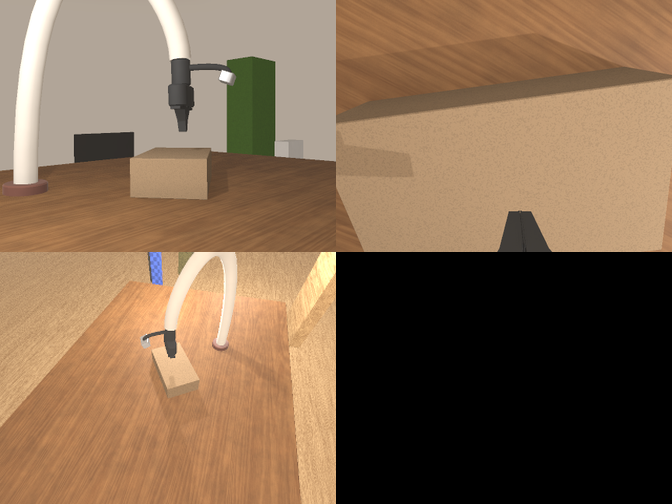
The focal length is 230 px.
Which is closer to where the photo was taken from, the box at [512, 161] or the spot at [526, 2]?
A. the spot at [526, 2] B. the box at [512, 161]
B.
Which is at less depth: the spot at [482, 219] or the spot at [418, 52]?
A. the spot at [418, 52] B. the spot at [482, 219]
B.
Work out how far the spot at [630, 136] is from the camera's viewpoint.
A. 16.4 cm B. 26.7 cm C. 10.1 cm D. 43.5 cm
A.
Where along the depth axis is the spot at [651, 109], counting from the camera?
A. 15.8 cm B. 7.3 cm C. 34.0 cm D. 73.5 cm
A.
